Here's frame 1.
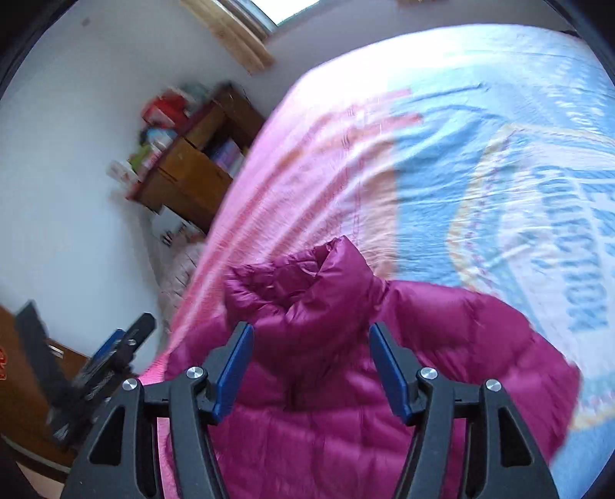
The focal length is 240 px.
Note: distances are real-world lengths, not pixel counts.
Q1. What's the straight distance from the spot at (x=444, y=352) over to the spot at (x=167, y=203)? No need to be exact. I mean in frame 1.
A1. About 1.7 m

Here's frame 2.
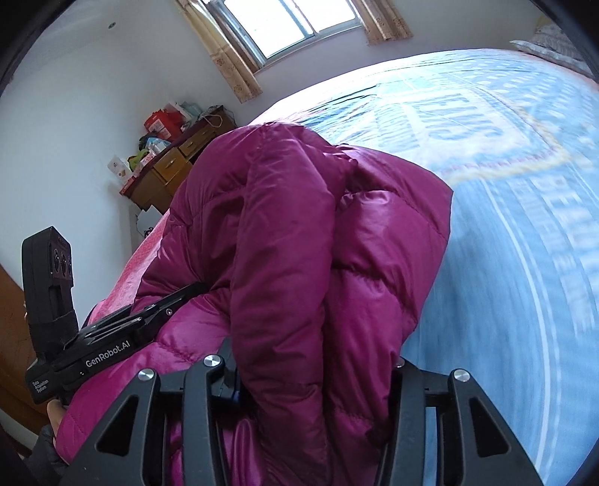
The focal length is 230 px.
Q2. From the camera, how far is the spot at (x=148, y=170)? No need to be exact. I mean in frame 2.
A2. About 1.2 m

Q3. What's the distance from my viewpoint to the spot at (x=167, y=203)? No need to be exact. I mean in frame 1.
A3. About 1.3 m

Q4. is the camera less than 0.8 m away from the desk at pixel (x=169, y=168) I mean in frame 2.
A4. No

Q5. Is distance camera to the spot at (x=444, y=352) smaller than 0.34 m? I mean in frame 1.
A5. Yes

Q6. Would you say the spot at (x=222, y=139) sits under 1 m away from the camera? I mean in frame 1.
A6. No

